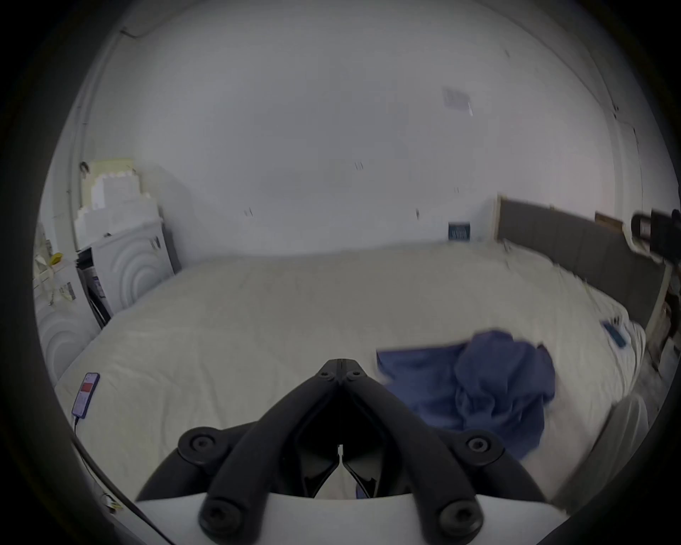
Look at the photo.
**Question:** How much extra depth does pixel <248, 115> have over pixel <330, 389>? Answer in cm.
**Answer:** around 73.0 centimeters

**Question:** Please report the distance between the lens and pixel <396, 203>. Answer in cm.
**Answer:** around 108.5 centimeters

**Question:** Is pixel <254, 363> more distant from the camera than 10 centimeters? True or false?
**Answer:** true

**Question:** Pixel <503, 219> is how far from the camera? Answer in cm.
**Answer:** around 95.3 centimeters

